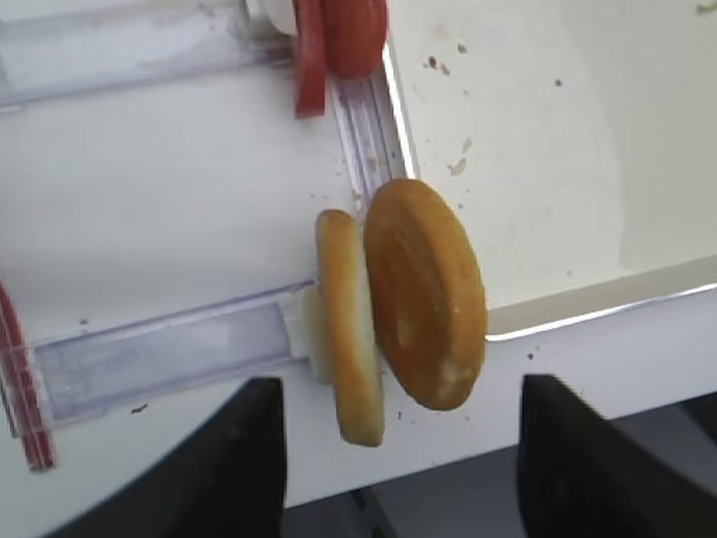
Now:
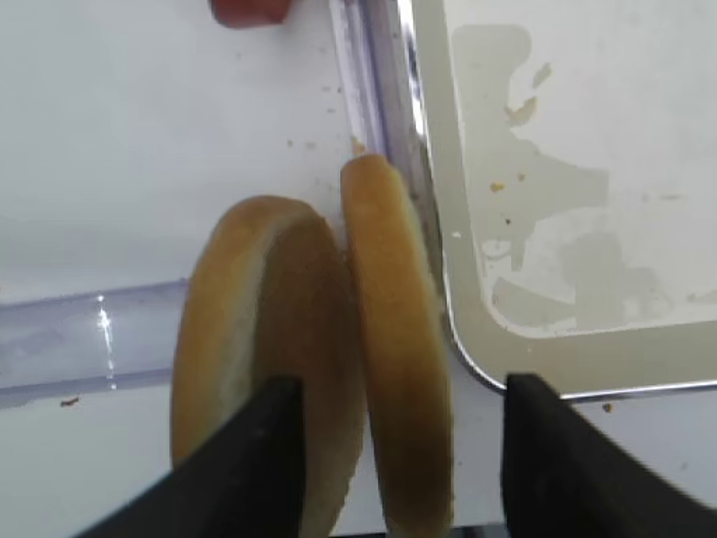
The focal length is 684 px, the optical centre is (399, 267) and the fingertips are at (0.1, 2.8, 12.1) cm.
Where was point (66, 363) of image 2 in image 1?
[140, 375]
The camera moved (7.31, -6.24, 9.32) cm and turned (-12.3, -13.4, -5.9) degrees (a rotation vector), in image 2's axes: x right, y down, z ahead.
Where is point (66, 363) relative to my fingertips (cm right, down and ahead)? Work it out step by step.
Same point in image 1: (140, 375)
Lens distortion: small
With the camera's turn undone = (140, 375) rotated by (12.3, 13.4, 5.9) degrees = (311, 207)
Parallax in x = 311 − 66 = 245 px
Pixels from centre = 311 − 399 = -88 px
Depth = (focal length × move right − pixels from centre × move ahead) / parallax = (684 × 7.31 − (-88) × 9.32) / 245 = (5000.04 − (-820.16)) / 245 = 5820.2 / 245 = 23.8 cm
Right of the camera = (x − centre x) × depth / focal length = (66 − 399) × 23.8 / 684 = -11.6 cm
Down from the camera = (y − centre y) × depth / focal length = (363 − 267) × 23.8 / 684 = 3.3 cm
Offset = (right, down, depth) − fingertips = (-11.6, 3.3, 23.8) − (0.1, 2.8, 12.1) = (-11.7, 0.5, 11.7) cm
Is that point where the fingertips would close? no
